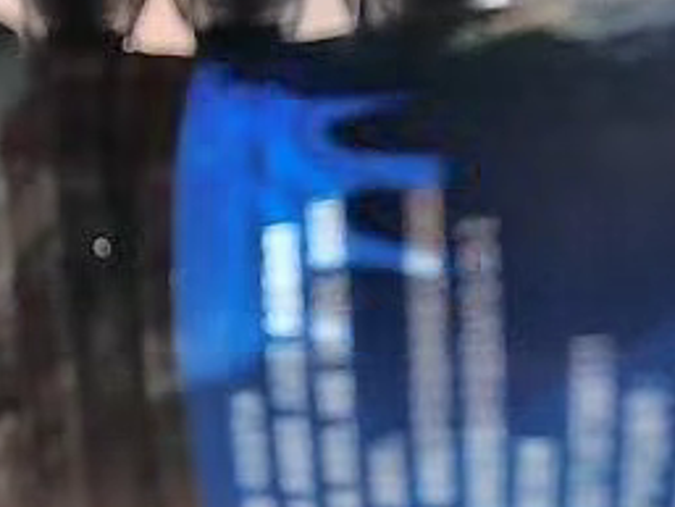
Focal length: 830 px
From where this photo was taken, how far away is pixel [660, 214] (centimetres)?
roughly 8 centimeters
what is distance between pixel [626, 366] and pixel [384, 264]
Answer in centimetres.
roughly 2 centimeters
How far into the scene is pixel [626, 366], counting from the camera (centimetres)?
roughly 8 centimeters
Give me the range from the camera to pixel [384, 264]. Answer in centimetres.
roughly 8 centimeters
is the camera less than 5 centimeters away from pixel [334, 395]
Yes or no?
no
